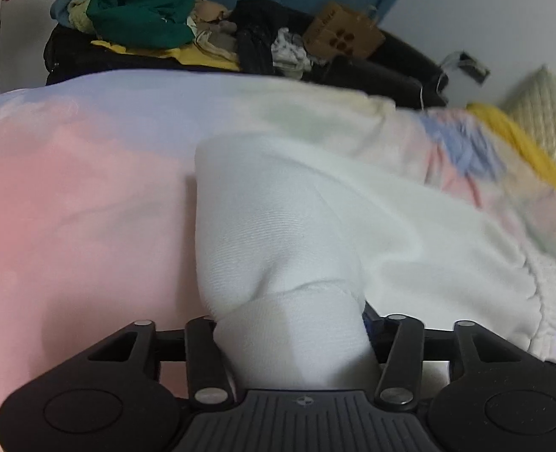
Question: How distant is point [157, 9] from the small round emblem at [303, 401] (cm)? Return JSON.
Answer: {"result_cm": 113.4}

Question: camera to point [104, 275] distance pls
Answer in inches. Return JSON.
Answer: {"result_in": 7.4}

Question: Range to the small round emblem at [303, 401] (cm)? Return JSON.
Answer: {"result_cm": 6.1}

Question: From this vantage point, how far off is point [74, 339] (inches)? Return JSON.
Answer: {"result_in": 6.1}

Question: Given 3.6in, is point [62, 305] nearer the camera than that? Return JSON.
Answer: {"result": false}

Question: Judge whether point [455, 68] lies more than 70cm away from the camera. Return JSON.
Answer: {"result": true}

